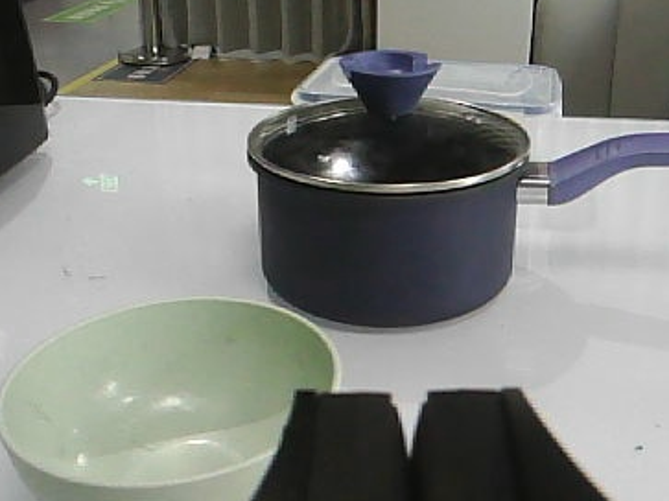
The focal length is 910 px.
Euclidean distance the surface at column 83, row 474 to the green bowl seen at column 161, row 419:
5.0 centimeters.
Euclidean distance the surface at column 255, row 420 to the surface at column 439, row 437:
35.3 centimeters.
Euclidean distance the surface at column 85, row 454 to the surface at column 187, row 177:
34.8 centimeters.
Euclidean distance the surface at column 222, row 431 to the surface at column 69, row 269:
20.7 centimeters.
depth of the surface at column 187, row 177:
74.1 centimeters.
